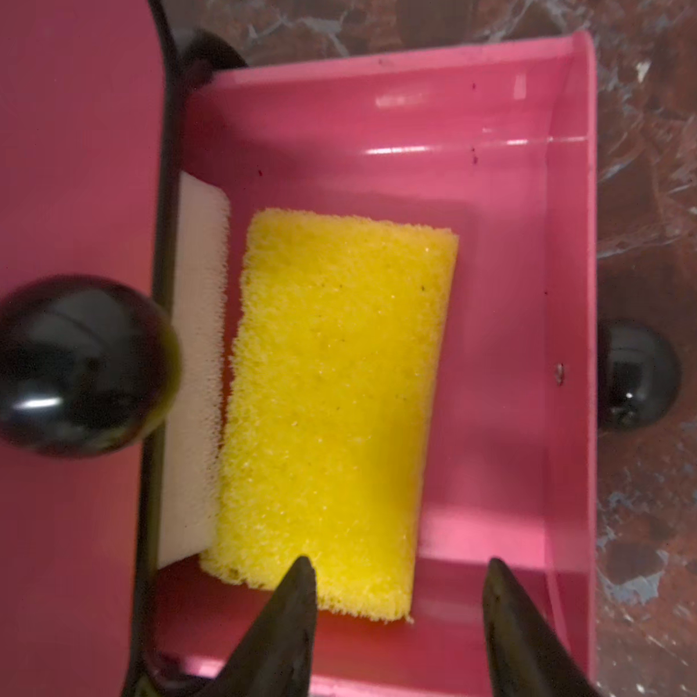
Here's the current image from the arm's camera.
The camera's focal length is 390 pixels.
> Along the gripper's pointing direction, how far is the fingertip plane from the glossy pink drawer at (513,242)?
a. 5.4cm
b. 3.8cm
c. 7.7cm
c. 7.7cm
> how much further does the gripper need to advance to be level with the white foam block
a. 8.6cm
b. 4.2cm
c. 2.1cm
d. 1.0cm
b. 4.2cm
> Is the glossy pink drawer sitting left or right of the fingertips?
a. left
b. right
b. right
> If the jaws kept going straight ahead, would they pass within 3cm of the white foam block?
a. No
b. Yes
a. No
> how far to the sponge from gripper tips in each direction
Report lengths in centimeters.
1.9cm to the left; 1.6cm up; 4.2cm forward
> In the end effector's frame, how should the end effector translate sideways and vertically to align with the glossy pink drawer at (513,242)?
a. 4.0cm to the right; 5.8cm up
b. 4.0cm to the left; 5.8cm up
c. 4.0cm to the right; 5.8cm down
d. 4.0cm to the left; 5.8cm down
a. 4.0cm to the right; 5.8cm up
